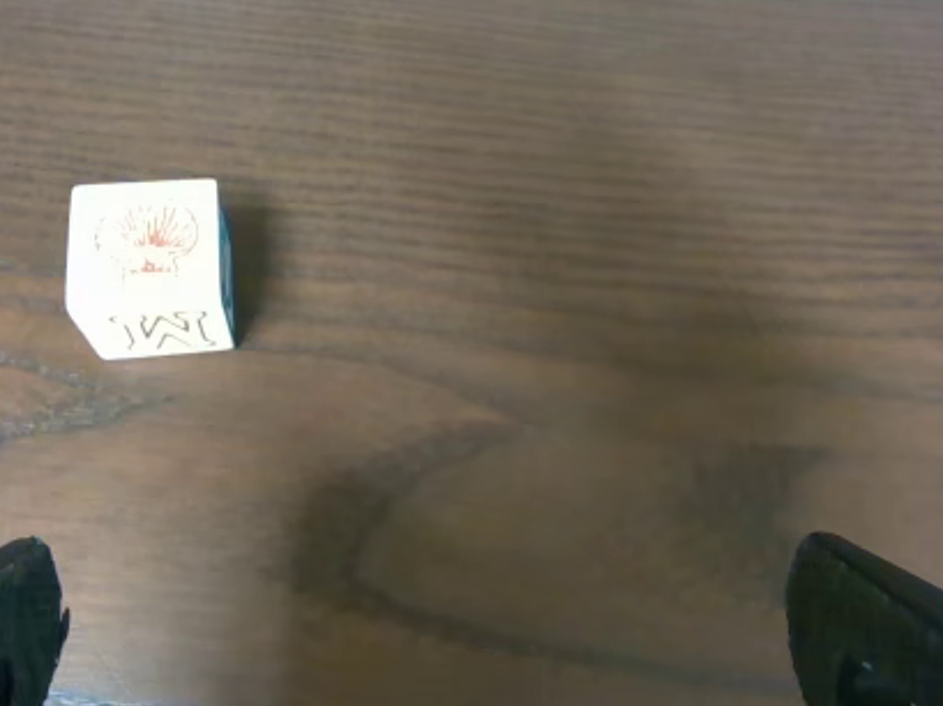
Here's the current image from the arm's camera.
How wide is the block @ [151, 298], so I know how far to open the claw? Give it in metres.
I'd estimate 0.032 m.
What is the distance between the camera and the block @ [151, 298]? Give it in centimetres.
I'd estimate 15.0 cm.
